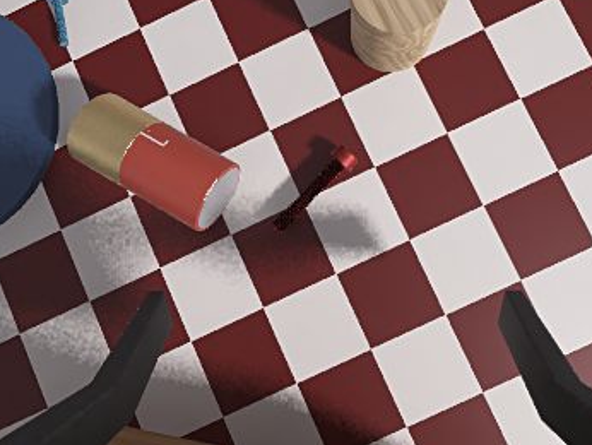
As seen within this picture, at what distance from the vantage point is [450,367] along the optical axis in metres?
0.153

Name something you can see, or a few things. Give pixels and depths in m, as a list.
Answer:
- battery (153, 160): 0.141 m
- bolt (317, 187): 0.153 m
- cylinder (397, 2): 0.125 m

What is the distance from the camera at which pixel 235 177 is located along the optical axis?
0.504 feet

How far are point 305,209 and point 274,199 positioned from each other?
12mm

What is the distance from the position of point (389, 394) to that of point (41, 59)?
0.177 meters

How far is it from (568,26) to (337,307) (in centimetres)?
13.0

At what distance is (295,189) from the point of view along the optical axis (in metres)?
0.161

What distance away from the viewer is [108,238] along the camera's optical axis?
0.170 meters

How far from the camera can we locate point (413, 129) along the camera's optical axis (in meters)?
0.156

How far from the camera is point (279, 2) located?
0.163 meters

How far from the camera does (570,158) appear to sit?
0.486ft

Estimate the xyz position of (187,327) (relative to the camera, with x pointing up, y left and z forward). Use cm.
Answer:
(-3.8, 3.9, 16.5)

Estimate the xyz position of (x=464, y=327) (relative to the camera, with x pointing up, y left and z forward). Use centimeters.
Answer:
(-3.6, -5.9, 15.2)

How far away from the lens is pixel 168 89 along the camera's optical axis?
168mm
